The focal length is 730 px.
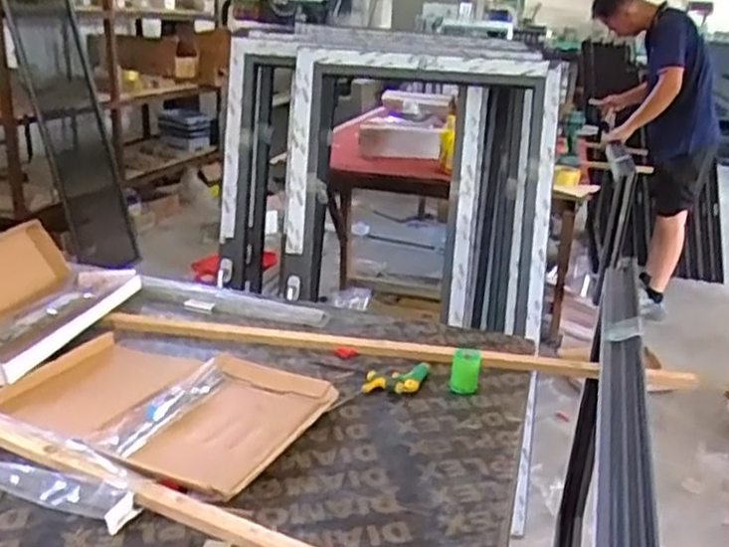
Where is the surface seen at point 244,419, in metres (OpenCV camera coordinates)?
(-0.174, 0.211, 1.068)

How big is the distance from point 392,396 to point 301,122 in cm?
116.8

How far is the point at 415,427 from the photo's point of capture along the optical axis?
1078 mm

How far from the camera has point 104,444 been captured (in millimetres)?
969

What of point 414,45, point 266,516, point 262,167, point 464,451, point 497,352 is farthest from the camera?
point 262,167

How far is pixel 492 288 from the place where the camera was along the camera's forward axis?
2281 mm

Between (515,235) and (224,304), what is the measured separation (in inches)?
42.20

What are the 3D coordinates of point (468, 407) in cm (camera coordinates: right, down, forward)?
(16.5, 21.1, 114.3)

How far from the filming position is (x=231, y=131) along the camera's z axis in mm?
2117

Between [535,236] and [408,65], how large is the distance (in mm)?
631

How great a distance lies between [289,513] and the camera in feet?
2.878

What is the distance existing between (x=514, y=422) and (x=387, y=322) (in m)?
0.391

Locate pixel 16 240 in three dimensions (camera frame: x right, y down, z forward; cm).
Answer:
(-67.8, -6.5, 146.5)

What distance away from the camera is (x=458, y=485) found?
0.947 meters

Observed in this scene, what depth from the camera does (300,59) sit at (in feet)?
6.892

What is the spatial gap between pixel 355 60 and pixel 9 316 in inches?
46.38

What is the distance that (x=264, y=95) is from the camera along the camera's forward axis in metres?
2.346

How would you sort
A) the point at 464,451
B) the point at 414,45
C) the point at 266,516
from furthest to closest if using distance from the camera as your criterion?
the point at 414,45 → the point at 464,451 → the point at 266,516

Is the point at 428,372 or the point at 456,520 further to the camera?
the point at 428,372

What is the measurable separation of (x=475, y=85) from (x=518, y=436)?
1.255 m

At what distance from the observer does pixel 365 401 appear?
1.137 metres

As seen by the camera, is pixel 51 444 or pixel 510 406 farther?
pixel 510 406

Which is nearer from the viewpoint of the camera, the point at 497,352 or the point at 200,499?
the point at 200,499
